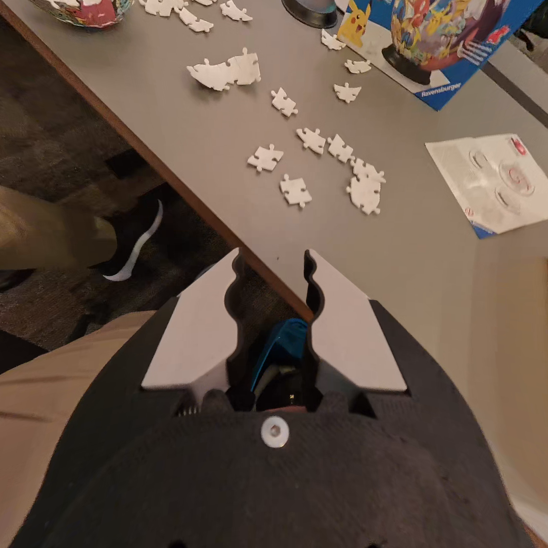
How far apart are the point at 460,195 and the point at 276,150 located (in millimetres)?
249

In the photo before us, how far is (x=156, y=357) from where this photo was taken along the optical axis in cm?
6.9

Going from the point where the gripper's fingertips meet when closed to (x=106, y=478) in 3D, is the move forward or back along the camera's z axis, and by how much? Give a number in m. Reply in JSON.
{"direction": "back", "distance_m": 0.110}

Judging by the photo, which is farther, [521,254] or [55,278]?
[55,278]

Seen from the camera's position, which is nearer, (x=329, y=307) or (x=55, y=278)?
(x=329, y=307)

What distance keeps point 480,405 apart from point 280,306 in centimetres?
72.2

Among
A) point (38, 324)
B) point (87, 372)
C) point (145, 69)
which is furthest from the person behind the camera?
point (38, 324)

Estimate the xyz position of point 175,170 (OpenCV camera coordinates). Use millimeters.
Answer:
(-93, -98, 218)

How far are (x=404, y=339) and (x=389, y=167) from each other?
0.916 feet

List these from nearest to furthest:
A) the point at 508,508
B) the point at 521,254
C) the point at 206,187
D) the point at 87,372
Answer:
the point at 508,508, the point at 87,372, the point at 206,187, the point at 521,254

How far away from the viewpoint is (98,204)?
0.88 m

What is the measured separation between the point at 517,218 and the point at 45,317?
1.16m

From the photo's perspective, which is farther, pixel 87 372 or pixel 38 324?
pixel 38 324

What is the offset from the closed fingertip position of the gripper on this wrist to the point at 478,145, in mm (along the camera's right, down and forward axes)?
(305, -178, 192)

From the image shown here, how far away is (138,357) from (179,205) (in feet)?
3.29

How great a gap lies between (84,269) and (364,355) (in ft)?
3.31

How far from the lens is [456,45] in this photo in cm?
28.8

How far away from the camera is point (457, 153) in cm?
32.7

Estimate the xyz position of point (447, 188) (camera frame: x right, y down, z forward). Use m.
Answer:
(0.225, -0.111, 0.299)

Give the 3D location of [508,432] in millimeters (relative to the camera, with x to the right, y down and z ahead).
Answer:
(217, 147, 213)

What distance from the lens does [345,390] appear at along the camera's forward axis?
64 mm

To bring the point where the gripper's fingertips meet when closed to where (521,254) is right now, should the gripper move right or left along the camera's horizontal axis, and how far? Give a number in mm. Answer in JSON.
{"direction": "right", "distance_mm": 315}

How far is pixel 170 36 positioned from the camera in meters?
0.27

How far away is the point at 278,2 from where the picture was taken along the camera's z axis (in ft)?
1.11

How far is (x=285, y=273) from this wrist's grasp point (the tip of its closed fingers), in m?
0.06

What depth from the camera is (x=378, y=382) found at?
64mm

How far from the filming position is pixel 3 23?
1.00 meters
